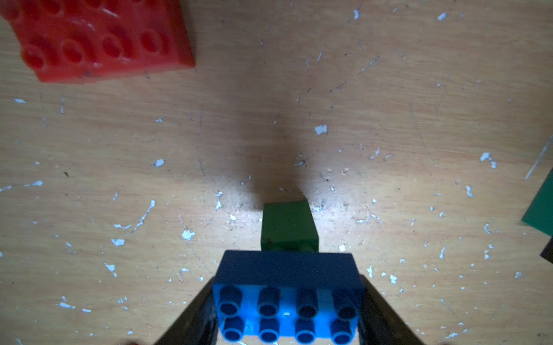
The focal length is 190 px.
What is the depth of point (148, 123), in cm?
11.0
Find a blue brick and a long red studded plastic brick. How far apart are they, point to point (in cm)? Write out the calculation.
Blue brick: at (283, 293), depth ≈ 8.0 cm
Long red studded plastic brick: at (85, 41), depth ≈ 8.3 cm
Offset across the image ≈ 13.1 cm
Depth offset = 8.3 - 8.0 = 0.3 cm
Total distance = √(offset across the image² + depth offset²) = √(13.1² + 0.3²) = 13.1 cm
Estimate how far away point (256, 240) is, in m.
0.14
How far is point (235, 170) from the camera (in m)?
0.12
